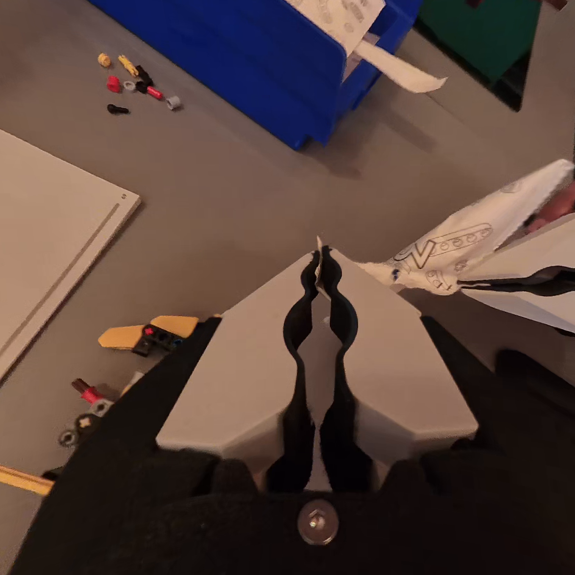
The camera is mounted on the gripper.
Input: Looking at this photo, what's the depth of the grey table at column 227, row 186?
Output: Approx. 261 millimeters
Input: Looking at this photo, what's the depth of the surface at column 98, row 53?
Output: Approx. 269 millimeters
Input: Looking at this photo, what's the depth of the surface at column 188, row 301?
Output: Approx. 224 millimeters
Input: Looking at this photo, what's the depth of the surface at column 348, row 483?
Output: Approx. 207 millimeters
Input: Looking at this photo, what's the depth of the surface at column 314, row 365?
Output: Approx. 232 millimeters
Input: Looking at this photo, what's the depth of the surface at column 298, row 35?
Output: Approx. 204 millimeters
